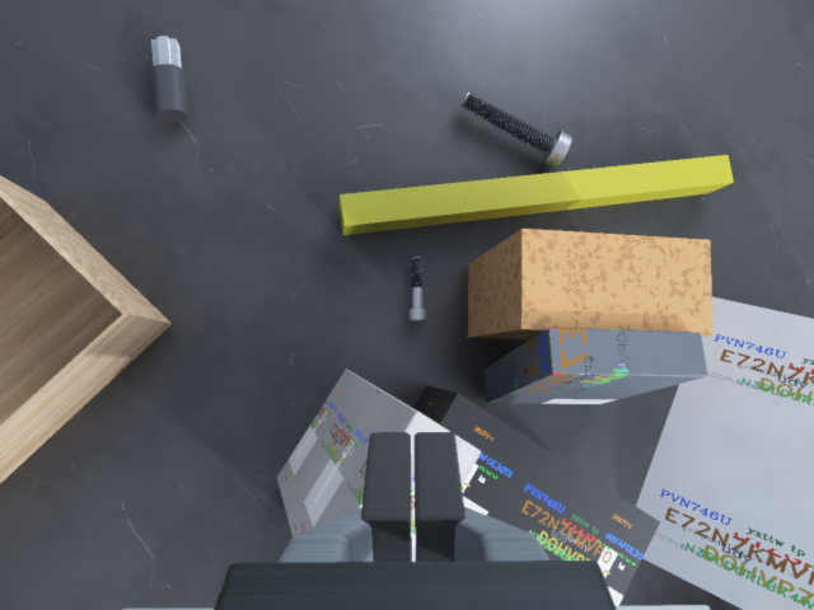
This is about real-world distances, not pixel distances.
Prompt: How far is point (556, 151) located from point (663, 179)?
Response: 0.06 m.

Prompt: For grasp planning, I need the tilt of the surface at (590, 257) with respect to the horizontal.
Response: 0 deg.

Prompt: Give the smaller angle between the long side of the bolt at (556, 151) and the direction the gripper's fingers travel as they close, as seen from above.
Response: 27 deg.

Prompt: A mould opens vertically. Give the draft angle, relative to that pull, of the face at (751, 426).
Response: 48 deg.

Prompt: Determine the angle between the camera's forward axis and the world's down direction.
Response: 10 deg.

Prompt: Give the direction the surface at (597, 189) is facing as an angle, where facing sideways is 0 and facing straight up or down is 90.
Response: 89 deg.

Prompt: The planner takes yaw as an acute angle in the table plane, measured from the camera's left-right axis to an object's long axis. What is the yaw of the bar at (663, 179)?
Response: 9 deg.

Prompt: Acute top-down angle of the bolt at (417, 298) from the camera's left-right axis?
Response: 90 deg.

